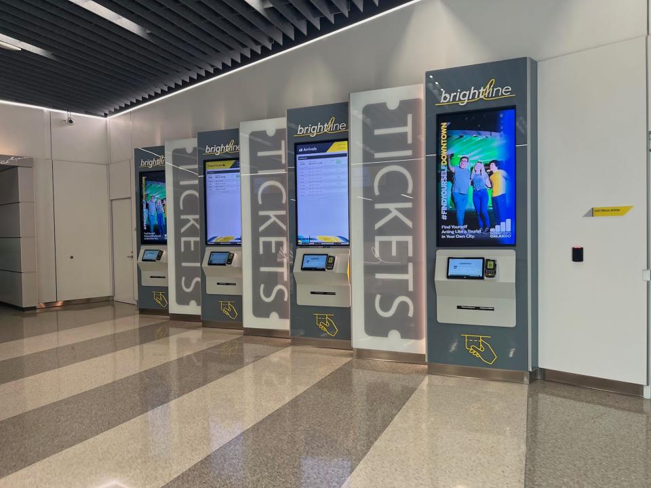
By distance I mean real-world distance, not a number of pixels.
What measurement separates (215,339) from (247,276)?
926 millimetres

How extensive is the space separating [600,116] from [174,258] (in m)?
5.96

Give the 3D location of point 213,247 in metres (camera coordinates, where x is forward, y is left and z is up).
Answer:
(6.94, 1.60, -0.05)

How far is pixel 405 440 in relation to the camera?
3287 millimetres

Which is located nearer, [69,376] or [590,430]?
[590,430]

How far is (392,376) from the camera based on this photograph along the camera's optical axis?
4.75m

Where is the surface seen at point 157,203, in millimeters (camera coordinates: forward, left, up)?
(8141, 2820, 678)

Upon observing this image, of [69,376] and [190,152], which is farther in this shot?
[190,152]

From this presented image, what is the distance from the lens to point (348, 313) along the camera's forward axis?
5707mm

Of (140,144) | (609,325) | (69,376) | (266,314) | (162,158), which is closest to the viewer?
(609,325)

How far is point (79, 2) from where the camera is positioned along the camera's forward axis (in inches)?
210

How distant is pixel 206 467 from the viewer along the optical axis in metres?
2.96

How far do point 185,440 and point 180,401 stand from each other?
0.82 m

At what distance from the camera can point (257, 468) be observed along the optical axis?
9.64ft

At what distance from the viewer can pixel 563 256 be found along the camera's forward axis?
440 centimetres

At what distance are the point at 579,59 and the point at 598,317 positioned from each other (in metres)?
2.27

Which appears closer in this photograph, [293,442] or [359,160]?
[293,442]

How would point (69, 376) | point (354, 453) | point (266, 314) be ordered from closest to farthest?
point (354, 453) < point (69, 376) < point (266, 314)

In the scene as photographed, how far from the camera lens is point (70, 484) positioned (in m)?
2.79

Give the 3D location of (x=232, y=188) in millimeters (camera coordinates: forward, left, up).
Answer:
(6797, 1299, 785)

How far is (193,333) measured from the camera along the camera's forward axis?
6789mm

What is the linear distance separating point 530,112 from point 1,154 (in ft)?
30.0

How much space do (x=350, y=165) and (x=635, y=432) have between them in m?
3.43
